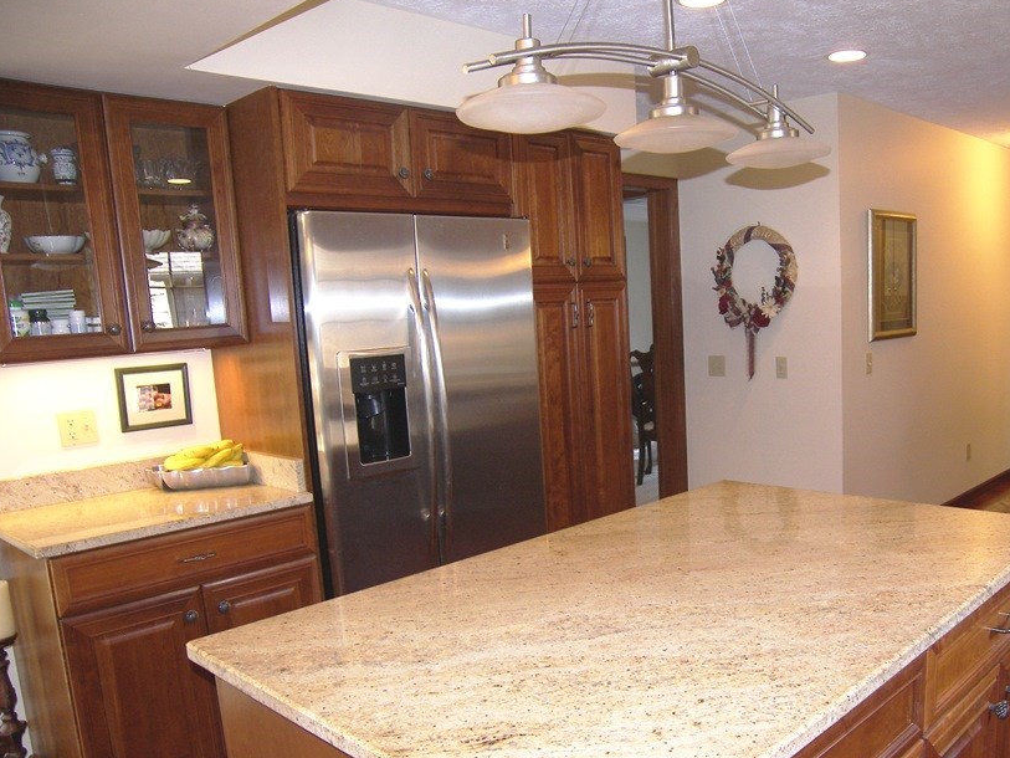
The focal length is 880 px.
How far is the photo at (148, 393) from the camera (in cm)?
298.2
